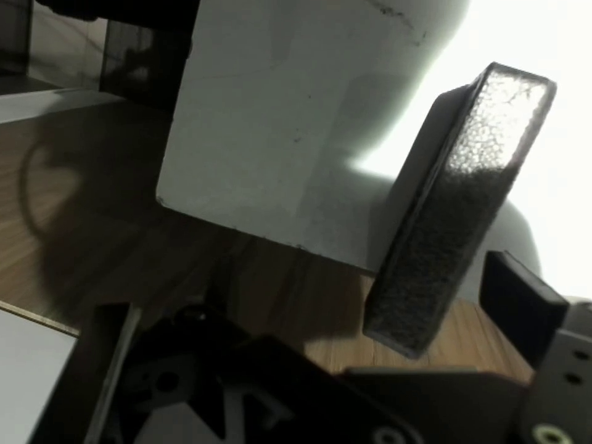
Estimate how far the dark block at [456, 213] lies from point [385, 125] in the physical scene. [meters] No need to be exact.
0.06 meters
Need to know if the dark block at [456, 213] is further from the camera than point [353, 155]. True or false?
false
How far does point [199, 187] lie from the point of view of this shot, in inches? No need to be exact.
10 inches
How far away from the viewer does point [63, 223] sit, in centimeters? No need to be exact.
53 centimeters
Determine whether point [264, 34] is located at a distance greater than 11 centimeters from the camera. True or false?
true
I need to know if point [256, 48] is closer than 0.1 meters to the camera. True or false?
false
